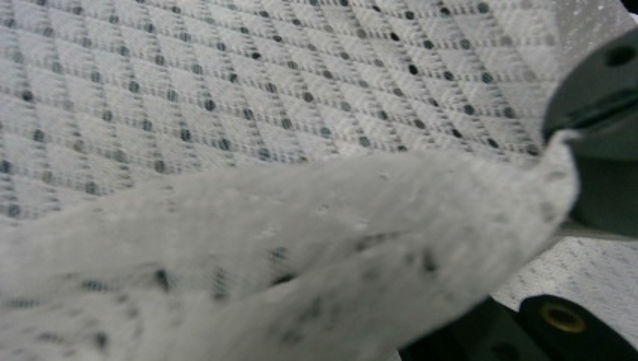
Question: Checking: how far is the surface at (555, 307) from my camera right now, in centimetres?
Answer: about 5.8 centimeters

